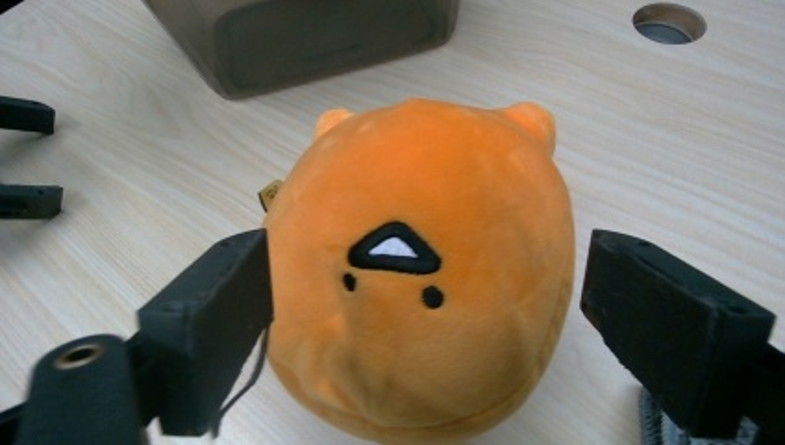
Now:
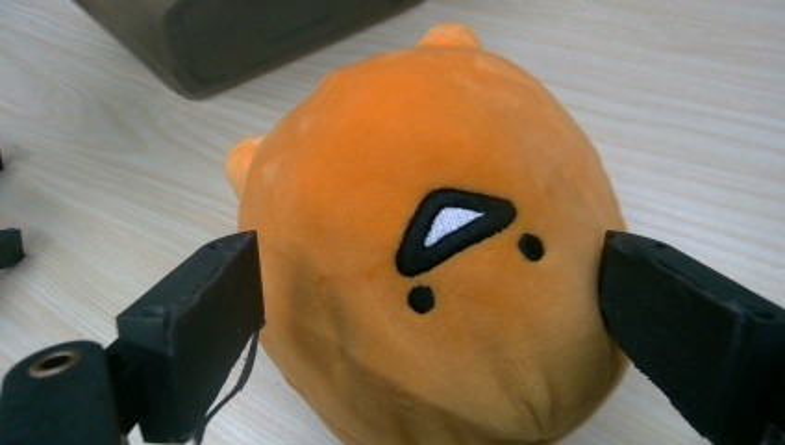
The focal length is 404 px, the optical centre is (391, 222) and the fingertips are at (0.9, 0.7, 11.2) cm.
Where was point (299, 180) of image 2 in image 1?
[307, 181]
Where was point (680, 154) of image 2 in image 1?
[635, 211]
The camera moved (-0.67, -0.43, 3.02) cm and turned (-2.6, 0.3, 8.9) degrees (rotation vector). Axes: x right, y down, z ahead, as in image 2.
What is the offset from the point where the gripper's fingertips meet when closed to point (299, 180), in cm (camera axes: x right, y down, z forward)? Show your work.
Same point in image 1: (307, 181)
Lens distortion: small
With the camera's turn undone = (307, 181) rotated by (2.6, -0.3, -8.9) degrees = (298, 176)
Parallax in y = 176 - 180 = -4 px, too small to triangulate
Estimated depth ≈ 9.8 cm
Right of the camera = (x - centre x) × depth / focal length = (299 - 391) × 9.8 / 404 = -2.2 cm
Down from the camera = (y - centre y) × depth / focal length = (180 - 222) × 9.8 / 404 = -1.0 cm
Offset = (right, down, depth) - fingertips = (-2.2, -1.0, 9.8) - (0.9, 0.7, 11.2) = (-3.1, -1.7, -1.4) cm
Would the fingertips close on that exact spot? no
